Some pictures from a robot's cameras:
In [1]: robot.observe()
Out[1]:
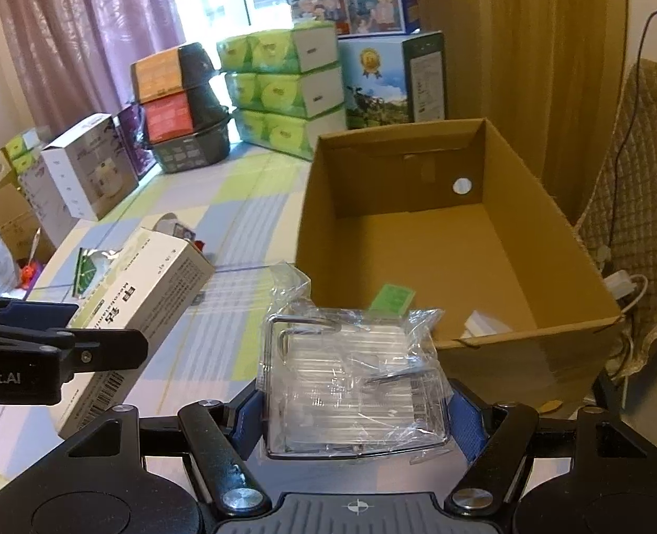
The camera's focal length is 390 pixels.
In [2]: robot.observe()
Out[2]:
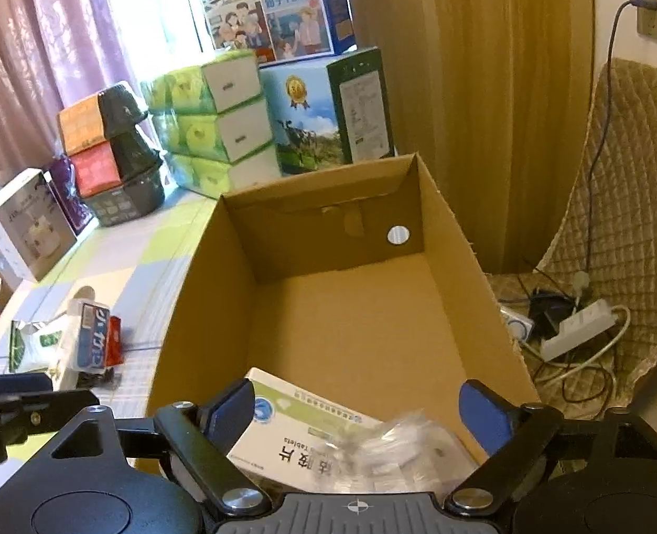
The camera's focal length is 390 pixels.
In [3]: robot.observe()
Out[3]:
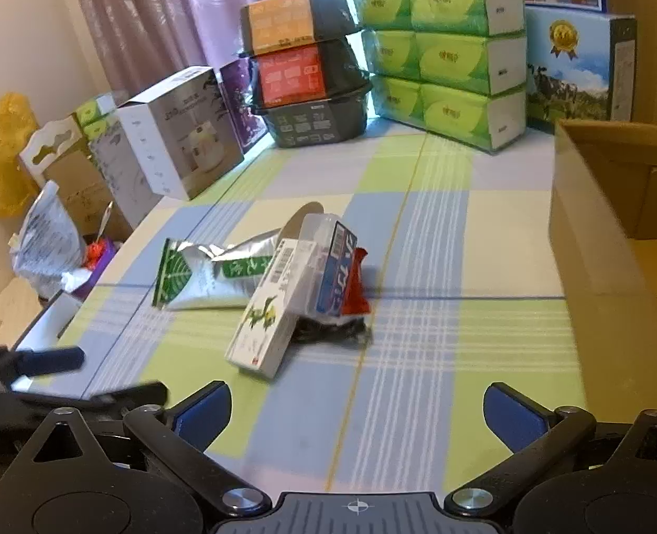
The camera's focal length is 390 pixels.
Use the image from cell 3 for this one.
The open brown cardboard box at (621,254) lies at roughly 16.1 centimetres from the camera.
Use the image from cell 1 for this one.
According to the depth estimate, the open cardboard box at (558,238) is 28.0 centimetres from the camera.
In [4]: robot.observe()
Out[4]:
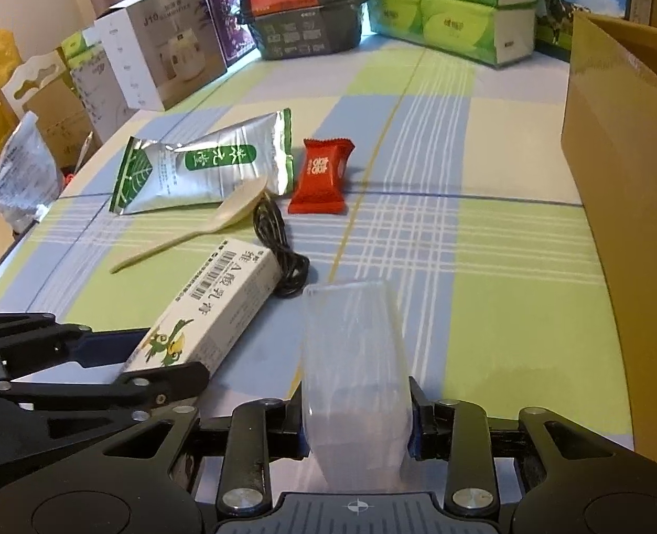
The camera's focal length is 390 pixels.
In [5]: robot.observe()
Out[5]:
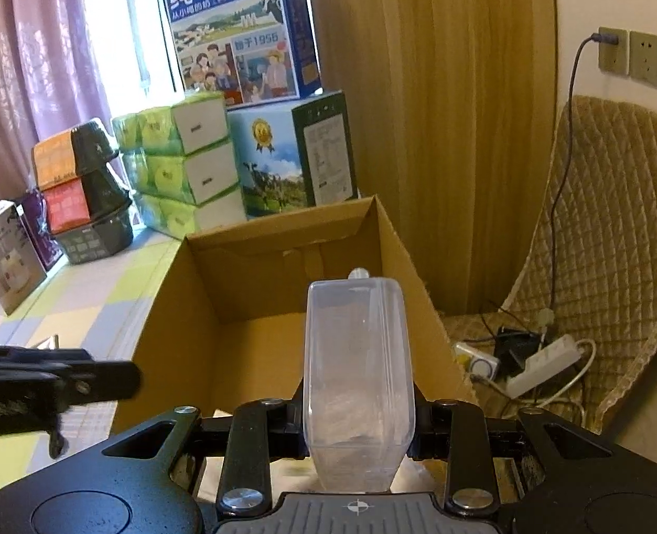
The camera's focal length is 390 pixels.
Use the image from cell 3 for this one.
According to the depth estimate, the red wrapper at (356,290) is 34.9 centimetres from the camera.
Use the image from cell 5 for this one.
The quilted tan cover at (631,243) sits 47.7 centimetres from the camera.
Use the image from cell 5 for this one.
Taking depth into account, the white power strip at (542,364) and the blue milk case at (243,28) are 75.0 centimetres apart.
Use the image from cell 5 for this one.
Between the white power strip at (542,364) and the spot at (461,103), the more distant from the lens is the spot at (461,103).
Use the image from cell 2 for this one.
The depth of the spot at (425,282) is 41.8 centimetres.
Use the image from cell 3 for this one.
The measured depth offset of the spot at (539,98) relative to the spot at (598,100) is 8.4 centimetres.
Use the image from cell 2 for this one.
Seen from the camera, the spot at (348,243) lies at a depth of 44.1 centimetres.
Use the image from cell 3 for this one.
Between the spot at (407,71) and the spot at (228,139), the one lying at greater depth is the spot at (228,139).
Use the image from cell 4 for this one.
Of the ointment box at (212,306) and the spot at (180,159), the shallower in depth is the ointment box at (212,306).
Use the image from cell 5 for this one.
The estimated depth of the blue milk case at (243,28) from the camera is 52.1 centimetres.
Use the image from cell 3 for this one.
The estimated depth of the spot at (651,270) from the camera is 28.1 centimetres.
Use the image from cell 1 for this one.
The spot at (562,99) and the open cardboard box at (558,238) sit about 67.1 centimetres from each other.
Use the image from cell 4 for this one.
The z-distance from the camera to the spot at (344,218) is 28.0 centimetres.
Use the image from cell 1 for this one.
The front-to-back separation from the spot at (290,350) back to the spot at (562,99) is 59.5 centimetres.
